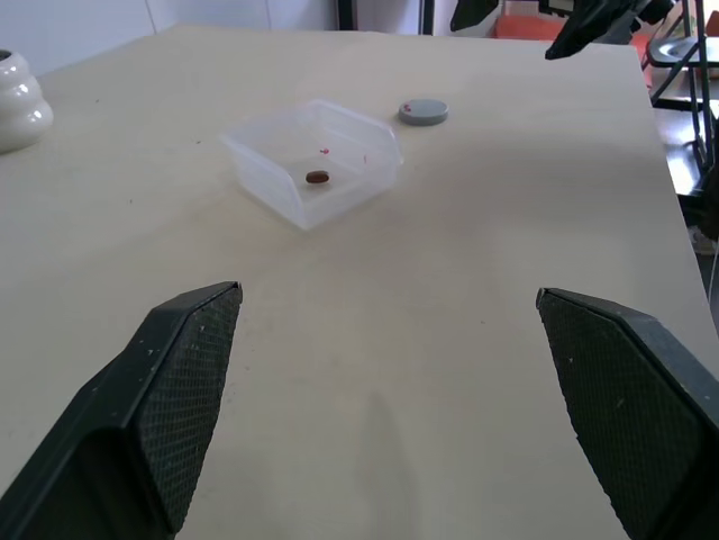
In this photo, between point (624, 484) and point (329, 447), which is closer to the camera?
point (624, 484)

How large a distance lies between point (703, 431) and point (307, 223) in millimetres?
289

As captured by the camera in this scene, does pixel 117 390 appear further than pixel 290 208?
No

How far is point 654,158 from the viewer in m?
0.403

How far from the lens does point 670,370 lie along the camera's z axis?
0.207 ft

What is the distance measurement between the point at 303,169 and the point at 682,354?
14.20 inches

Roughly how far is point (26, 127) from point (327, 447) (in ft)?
1.570

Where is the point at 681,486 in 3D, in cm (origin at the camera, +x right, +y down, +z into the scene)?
(4.4, 3.0, 5.9)

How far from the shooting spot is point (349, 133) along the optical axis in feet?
1.284

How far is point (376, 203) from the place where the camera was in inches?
14.23

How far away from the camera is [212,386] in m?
0.084

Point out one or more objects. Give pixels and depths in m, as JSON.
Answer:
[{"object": "grey disc lid", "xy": [424, 113], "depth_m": 0.466}]

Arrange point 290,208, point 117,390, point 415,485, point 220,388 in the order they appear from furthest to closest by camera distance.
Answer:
point 290,208 > point 415,485 > point 220,388 > point 117,390

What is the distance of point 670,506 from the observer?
0.061 metres

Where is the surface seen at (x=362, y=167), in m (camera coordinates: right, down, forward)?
(0.003, -0.091, 0.388)

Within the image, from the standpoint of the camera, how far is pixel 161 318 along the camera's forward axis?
0.240 feet

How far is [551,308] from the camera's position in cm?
9.8

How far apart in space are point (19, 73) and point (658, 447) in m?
0.581
